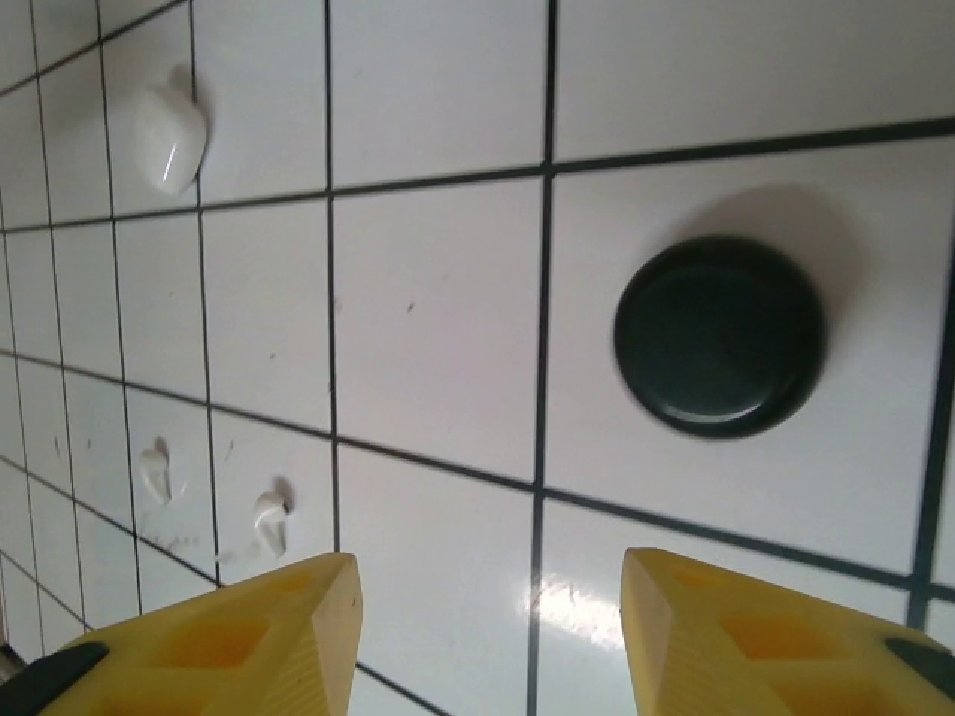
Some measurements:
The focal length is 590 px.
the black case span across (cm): 4.8
